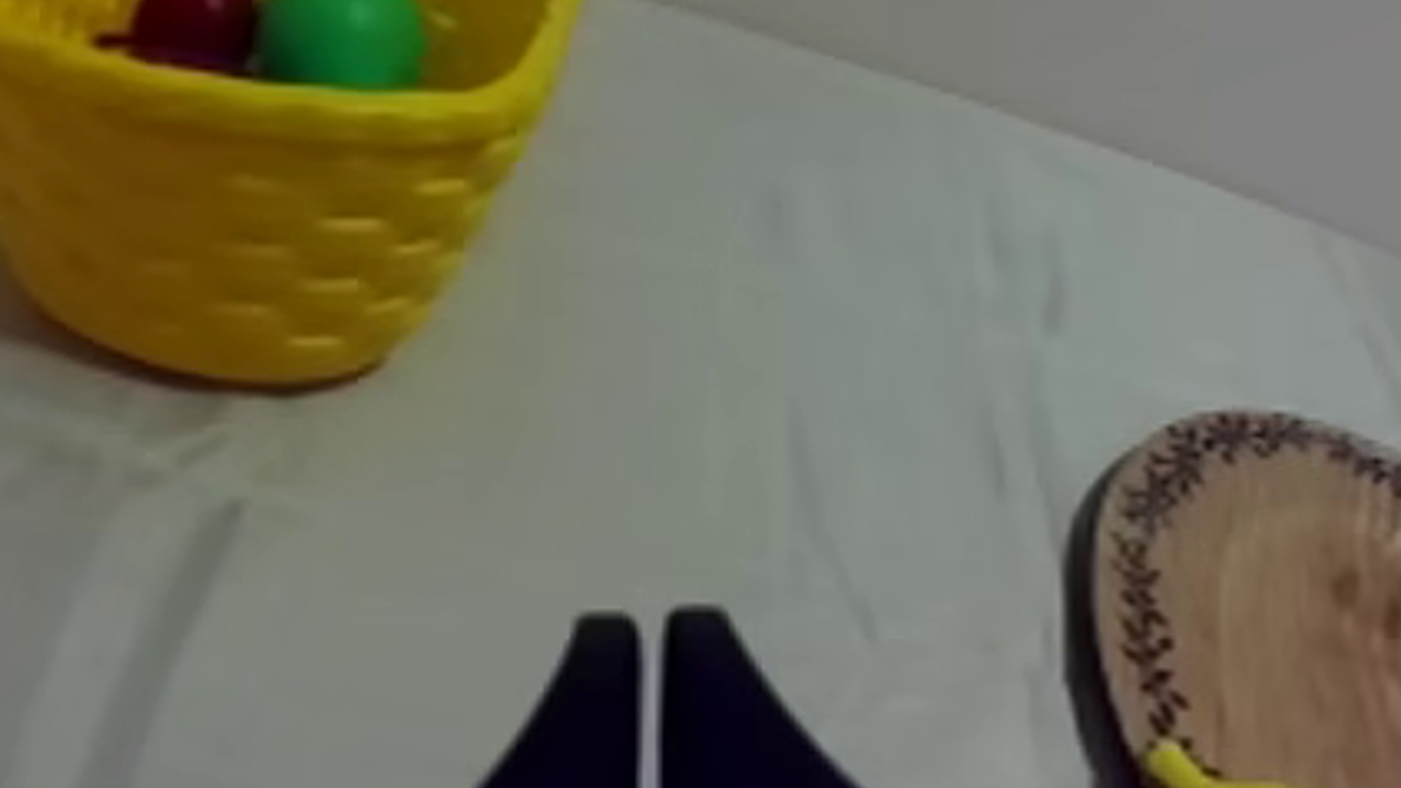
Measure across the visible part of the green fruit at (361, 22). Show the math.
Physical size ≈ 5.8 cm
Edge pixels: (261, 13), (423, 29)
Apparent size = √((423 − 261)² + (29 − 13)²) = 163 px
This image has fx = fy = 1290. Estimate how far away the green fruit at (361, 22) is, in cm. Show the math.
Distance = focal length × physical size / apparent size = 1290 × 5.8 / 163 = 45.9 cm
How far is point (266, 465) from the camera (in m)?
0.363
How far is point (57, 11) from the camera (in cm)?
41.7
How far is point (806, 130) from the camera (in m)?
0.586
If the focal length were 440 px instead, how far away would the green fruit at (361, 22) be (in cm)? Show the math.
Distance = focal length × physical size / apparent size = 440 × 5.8 / 163 = 15.7 cm
